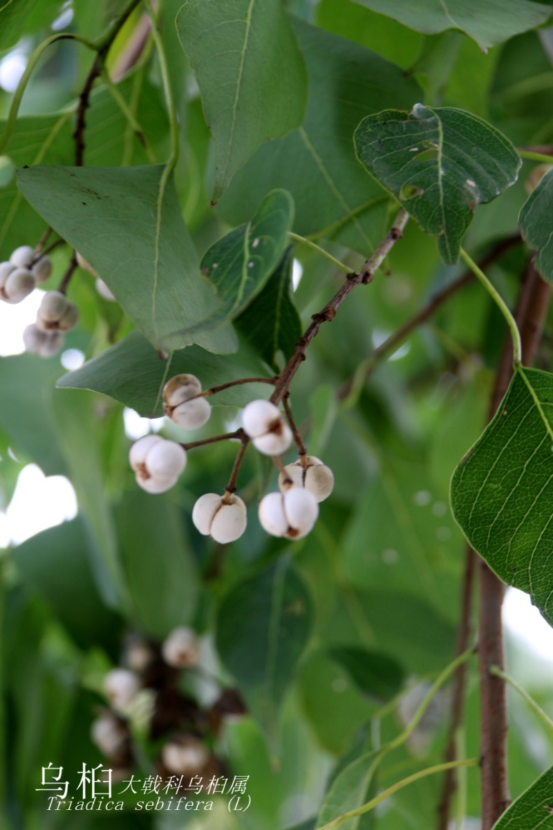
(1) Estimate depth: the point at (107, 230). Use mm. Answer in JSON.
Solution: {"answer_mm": 257}
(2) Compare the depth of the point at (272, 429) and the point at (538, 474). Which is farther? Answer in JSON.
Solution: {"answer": "point at (538, 474)"}
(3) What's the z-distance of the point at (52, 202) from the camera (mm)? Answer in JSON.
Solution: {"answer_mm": 255}
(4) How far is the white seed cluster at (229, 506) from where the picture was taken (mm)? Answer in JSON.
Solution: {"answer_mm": 251}
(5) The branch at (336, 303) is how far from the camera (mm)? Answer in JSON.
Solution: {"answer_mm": 245}
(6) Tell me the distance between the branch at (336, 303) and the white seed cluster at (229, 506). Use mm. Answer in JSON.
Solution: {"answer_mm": 47}
